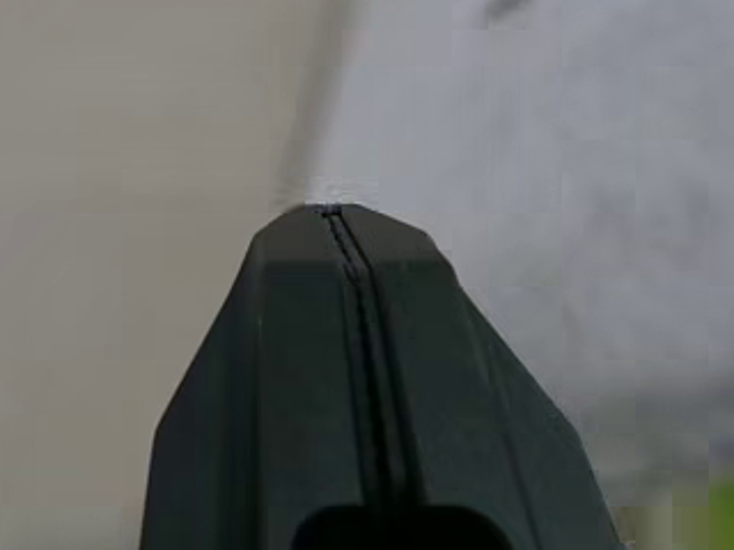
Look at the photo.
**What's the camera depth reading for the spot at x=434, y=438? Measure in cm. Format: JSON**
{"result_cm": 6.5}

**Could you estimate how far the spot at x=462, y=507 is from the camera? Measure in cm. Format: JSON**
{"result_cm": 6.3}

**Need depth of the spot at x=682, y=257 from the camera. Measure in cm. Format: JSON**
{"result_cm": 9.5}

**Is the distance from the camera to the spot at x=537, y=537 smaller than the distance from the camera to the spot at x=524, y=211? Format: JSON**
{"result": true}

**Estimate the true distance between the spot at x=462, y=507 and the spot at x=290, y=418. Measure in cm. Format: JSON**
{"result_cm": 1.3}

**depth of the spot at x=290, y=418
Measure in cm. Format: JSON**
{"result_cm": 6.4}

